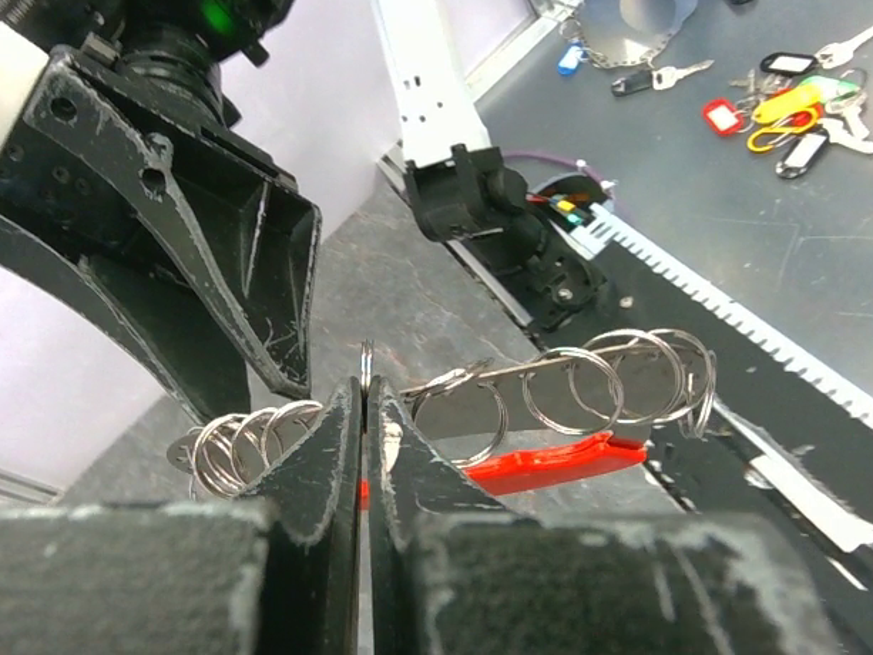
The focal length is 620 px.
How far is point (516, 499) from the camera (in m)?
0.487
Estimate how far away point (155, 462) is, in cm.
81.2
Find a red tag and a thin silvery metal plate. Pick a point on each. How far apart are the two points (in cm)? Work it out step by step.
Red tag: at (722, 114), depth ≈ 54.2 cm
Thin silvery metal plate: at (630, 14), depth ≈ 68.9 cm
Offset in the image plane ≈ 16.2 cm
Depth offset = 68.9 − 54.2 = 14.7 cm
Total distance = √(offset in the image plane² + depth offset²) = √(16.2² + 14.7²) = 21.9 cm
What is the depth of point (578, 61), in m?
0.697
